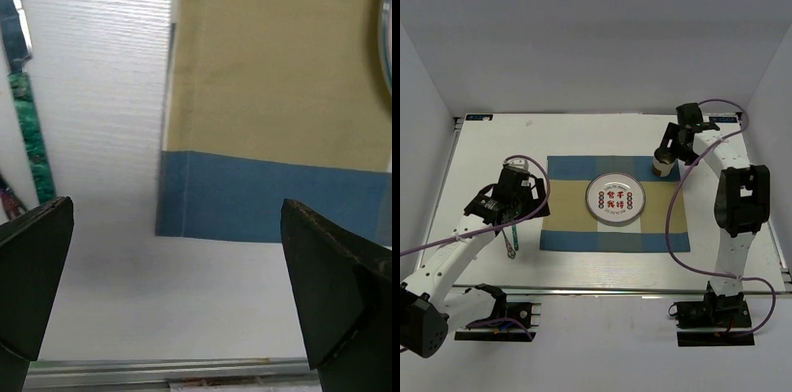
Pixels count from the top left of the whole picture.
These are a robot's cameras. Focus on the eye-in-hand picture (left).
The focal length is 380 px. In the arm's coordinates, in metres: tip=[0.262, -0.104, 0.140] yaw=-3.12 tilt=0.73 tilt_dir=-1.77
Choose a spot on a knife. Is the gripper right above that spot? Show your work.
Knife: at (22, 93)
Spot straight below the gripper: (148, 156)
Error right in the picture ≈ -0.083 m
Error up in the picture ≈ 0.045 m
Picture right, in the arm's axes = (cos(yaw), sin(yaw)) = (cos(-3.12), sin(-3.12)) = (-1.000, -0.022)
Picture up, in the arm's axes = (-sin(yaw), cos(yaw)) = (0.022, -1.000)
Move = error right * picture right + error up * picture up = -0.083 * (-1.000, -0.022) + 0.045 * (0.022, -1.000) = (0.084, -0.043) m
Target = tip + move = (0.262, -0.104) + (0.084, -0.043) = (0.346, -0.147) m
Distance to move = sqrt(0.084^2 + (-0.043)^2) = 0.094 m
Lined up (within 0.02 m)? 0.094 >= 0.02, so no
